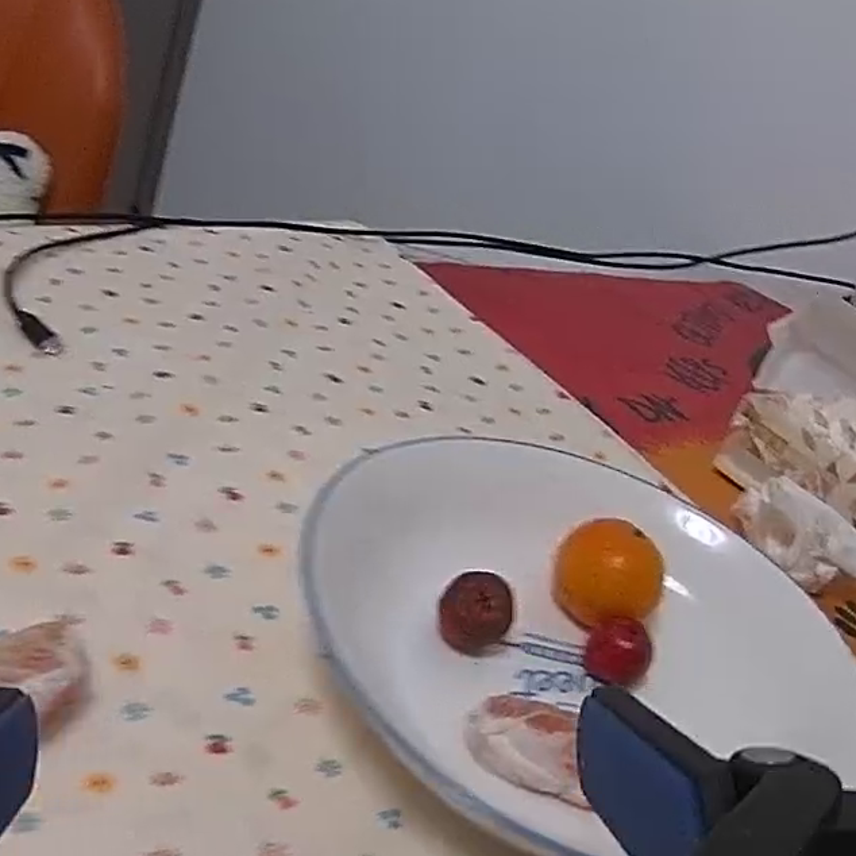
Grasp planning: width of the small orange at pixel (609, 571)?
The real width of the small orange at pixel (609, 571) is roughly 1.6 inches.
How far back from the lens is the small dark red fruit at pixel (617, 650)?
The small dark red fruit at pixel (617, 650) sits 12.7 inches from the camera.
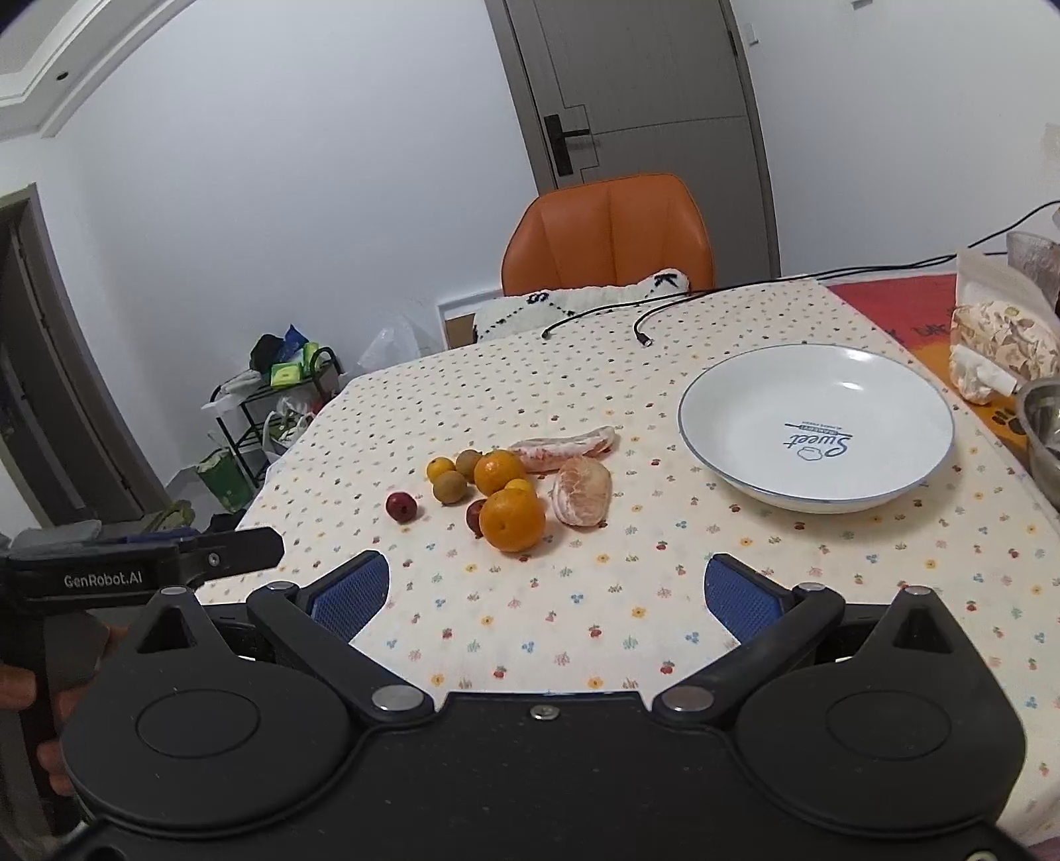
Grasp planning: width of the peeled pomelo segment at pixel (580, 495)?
The real width of the peeled pomelo segment at pixel (580, 495) is roughly 1.6 inches.
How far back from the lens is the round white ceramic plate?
The round white ceramic plate sits 13.3 inches from the camera.
